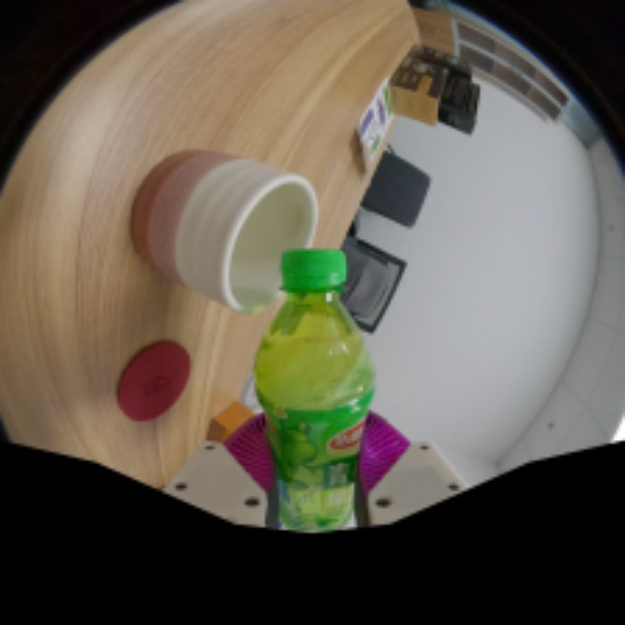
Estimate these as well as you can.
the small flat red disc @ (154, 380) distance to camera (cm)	17.0
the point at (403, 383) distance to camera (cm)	158.2
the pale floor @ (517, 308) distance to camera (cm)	120.7
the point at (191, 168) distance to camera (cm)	8.7
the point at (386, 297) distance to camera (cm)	123.1
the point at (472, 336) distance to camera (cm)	136.1
